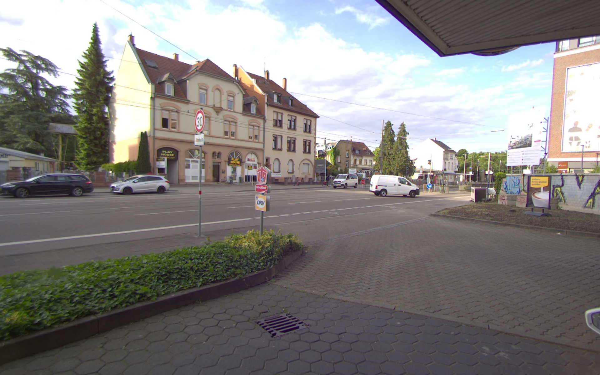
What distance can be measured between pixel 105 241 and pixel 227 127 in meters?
34.3

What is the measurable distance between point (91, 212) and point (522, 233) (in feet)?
48.2

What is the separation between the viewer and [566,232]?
28.0 ft

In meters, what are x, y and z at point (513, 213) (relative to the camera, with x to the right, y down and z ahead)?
(8.00, 0.88, 11.65)

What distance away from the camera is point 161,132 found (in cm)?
3343

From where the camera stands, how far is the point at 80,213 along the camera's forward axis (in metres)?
11.8

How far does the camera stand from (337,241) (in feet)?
26.6

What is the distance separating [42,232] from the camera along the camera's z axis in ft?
27.5

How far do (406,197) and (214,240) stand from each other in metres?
19.9

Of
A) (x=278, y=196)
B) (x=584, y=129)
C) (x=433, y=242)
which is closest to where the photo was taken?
(x=433, y=242)

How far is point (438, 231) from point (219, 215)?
8.12 m

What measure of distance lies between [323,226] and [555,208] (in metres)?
12.0

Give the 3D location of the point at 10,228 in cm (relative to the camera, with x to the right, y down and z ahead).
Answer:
(-834, 106, 879)

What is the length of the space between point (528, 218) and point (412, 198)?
44.5ft

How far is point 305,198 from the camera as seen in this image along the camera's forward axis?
20.5 meters

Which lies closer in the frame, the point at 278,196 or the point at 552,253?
the point at 552,253

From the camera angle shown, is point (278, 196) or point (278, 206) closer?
point (278, 206)

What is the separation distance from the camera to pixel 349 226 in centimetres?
1082

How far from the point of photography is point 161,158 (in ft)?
104

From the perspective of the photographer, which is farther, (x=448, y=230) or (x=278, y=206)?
(x=278, y=206)

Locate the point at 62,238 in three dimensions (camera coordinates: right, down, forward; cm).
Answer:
(-614, 120, 789)

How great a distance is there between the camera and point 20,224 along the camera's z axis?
9291mm

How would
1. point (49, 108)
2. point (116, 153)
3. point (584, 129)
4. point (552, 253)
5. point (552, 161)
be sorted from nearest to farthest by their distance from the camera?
1. point (552, 253)
2. point (584, 129)
3. point (552, 161)
4. point (116, 153)
5. point (49, 108)
